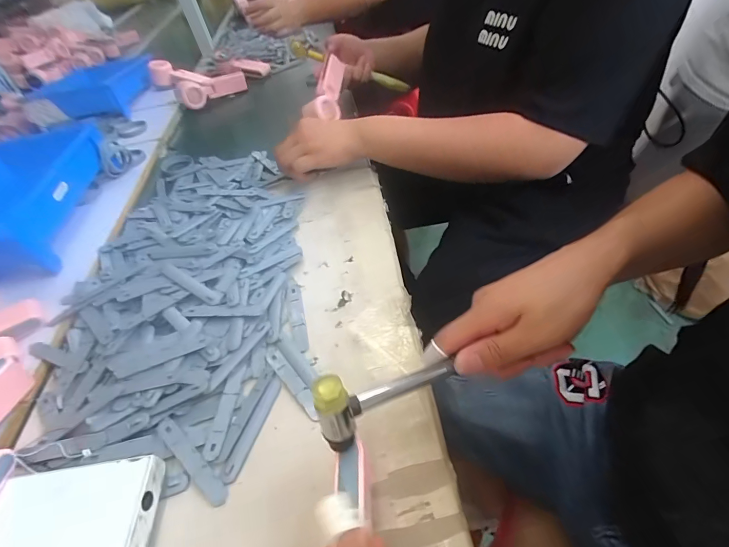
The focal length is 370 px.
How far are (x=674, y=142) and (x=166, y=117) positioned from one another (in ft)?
3.638

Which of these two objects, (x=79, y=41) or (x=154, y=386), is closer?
(x=154, y=386)

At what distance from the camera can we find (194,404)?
366 millimetres

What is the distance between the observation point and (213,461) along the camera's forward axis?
0.328 meters

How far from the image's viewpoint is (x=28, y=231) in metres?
0.638

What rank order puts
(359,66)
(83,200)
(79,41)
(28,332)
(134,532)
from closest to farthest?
(134,532)
(28,332)
(83,200)
(359,66)
(79,41)

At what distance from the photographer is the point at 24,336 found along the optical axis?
435 mm

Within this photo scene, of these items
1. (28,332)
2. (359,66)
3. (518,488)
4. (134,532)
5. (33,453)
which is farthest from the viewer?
(359,66)

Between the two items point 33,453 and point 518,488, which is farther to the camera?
point 518,488

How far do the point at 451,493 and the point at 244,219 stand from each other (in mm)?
433

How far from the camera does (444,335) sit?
29.9 cm

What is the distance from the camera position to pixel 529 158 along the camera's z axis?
1.795ft

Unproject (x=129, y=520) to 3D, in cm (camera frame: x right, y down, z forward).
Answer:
(-17.8, 18.6, 28.2)

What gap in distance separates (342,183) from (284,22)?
0.587 meters

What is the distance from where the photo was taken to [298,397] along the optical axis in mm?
362

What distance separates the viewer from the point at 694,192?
332 millimetres

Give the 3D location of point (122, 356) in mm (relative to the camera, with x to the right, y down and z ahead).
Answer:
(-254, 87, 391)

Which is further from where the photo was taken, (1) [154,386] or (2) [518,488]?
(2) [518,488]

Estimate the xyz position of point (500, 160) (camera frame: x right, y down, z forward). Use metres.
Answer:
(0.202, -0.167, 0.553)

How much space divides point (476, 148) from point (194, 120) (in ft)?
2.325

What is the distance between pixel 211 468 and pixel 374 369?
0.169 metres

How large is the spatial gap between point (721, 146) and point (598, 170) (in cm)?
35.2

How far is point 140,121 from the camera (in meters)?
0.855
